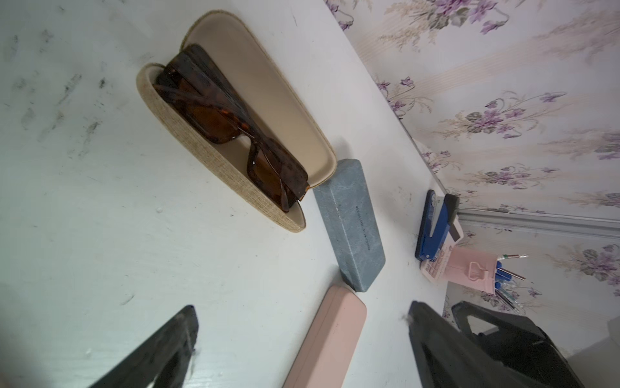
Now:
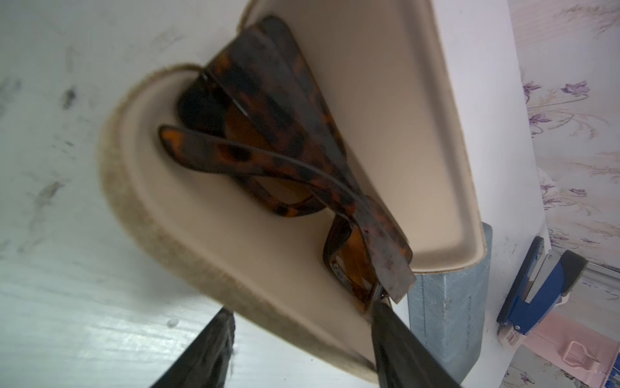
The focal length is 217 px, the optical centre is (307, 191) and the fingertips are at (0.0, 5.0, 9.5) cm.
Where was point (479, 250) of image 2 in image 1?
[332, 157]
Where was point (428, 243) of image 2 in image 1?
[314, 169]
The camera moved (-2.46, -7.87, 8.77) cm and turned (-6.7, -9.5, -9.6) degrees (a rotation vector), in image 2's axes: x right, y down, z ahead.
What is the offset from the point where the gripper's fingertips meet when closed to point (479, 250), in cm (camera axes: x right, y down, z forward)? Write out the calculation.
Same point in image 1: (332, 157)
Lens distortion: small
Without the rotation = (332, 157) rotated by (6.7, 9.5, 9.6) degrees = (378, 137)
Disparity in y = 137 - 250 = -113 px
Pixels from centre = 137 - 191 = -54 px
Depth = (focal length · move down - pixels from centre · move ahead) / disparity = (217 · (-7.87) - (-54) · 8.77) / (-113) = (-1707.79 - (-473.58)) / (-113) = -1234.21 / (-113) = 10.9 cm
Right of the camera ≈ 8.6 cm
Down from the camera ≈ 2.8 cm
Offset = (right, down, depth) - fingertips = (8.6, 2.8, 10.9) - (0.0, 5.0, 9.5) = (8.6, -2.2, 1.4) cm
Between the fingers? no
